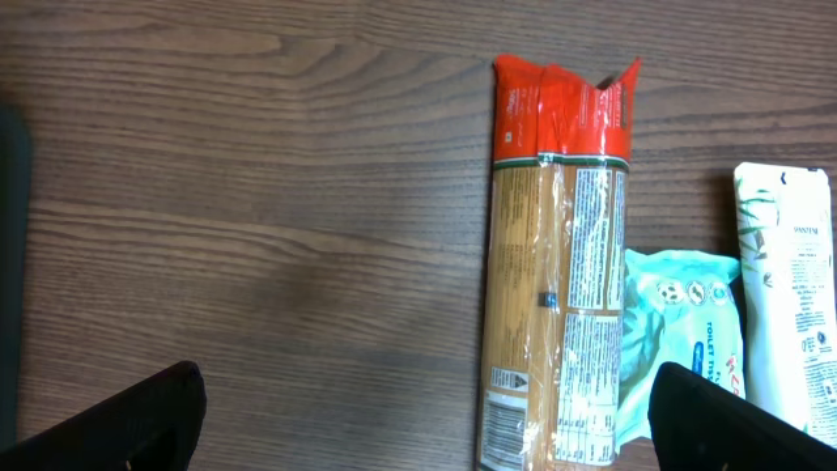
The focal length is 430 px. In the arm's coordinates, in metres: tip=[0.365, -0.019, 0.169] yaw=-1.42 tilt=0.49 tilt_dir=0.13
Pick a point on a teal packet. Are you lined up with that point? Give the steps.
Teal packet: at (682, 327)
Where the gripper would land: (416, 297)
Gap right in the image ≈ 0.153 m
Gap up in the image ≈ -0.012 m
Image right, in the arm's axes = (cos(yaw), sin(yaw)) = (cos(-1.42), sin(-1.42)) = (0.150, -0.989)
Image up, in the arm's axes = (-sin(yaw), cos(yaw)) = (0.989, 0.150)
Move = gap right × image right + gap up × image up = 0.153 × (0.150, -0.989) + (-0.012) × (0.989, 0.150) = (0.011, -0.153) m
Target = tip + move = (0.365, -0.019) + (0.011, -0.153) = (0.376, -0.172) m
Distance to move = √(0.011² + (-0.153)²) = 0.153 m
Lined up (within 0.02 m)? 0.153 ≥ 0.02, so no
